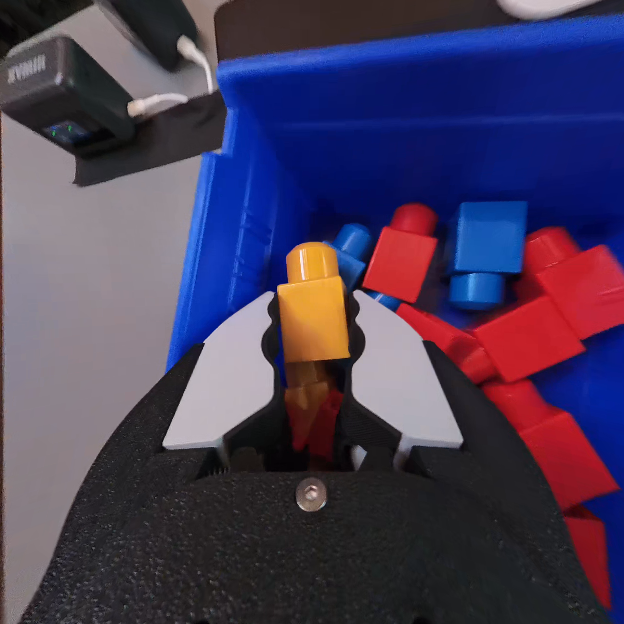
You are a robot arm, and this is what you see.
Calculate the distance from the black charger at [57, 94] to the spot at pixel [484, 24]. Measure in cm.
30.6 centimetres.
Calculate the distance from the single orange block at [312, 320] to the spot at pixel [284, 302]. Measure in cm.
1.6 centimetres.
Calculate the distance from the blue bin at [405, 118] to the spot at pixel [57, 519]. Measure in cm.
39.7 centimetres.
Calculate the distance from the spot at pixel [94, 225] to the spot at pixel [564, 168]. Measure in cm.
34.6 centimetres.
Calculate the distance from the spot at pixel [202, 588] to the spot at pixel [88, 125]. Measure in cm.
31.6 centimetres.
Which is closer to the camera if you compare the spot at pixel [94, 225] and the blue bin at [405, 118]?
The blue bin at [405, 118].
